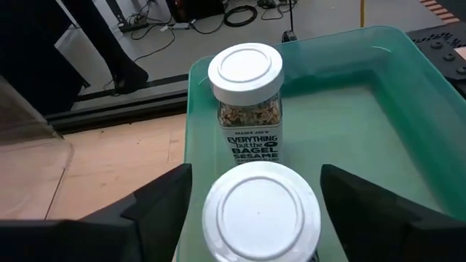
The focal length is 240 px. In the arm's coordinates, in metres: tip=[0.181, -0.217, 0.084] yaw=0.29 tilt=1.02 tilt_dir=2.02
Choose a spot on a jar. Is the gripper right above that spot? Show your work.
Jar: pixel (245, 68)
Where the gripper would land: (257, 172)
Error right in the picture ≈ -0.001 m
Error up in the picture ≈ 0.062 m
Picture right, in the arm's axes = (cos(yaw), sin(yaw)) = (cos(0.29), sin(0.29)) = (0.958, 0.286)
Picture up, in the arm's axes = (-sin(yaw), cos(yaw)) = (-0.286, 0.958)
Move = error right · picture right + error up · picture up = -0.001 · (0.958, 0.286) + 0.062 · (-0.286, 0.958) = (-0.019, 0.059) m
New position = tip + move = (0.181, -0.217) + (-0.019, 0.059) = (0.162, -0.158) m
Distance to move = √((-0.019)² + 0.059²) = 0.062 m
Lined up (within 0.02 m)? 0.062 ≥ 0.02, so no
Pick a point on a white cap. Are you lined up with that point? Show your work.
White cap: pixel (261, 212)
Where the gripper would land: (257, 172)
Error right in the picture ≈ 0.002 m
Error up in the picture ≈ -0.021 m
Picture right, in the arm's axes = (cos(yaw), sin(yaw)) = (cos(0.29), sin(0.29)) = (0.958, 0.286)
Picture up, in the arm's axes = (-sin(yaw), cos(yaw)) = (-0.286, 0.958)
Move = error right · picture right + error up · picture up = 0.002 · (0.958, 0.286) + (-0.021) · (-0.286, 0.958) = (0.008, -0.020) m
New position = tip + move = (0.181, -0.217) + (0.008, -0.020) = (0.189, -0.237) m
Distance to move = √(0.008² + (-0.020)²) = 0.022 m
Lined up (within 0.02 m)? 0.022 ≥ 0.02, so no
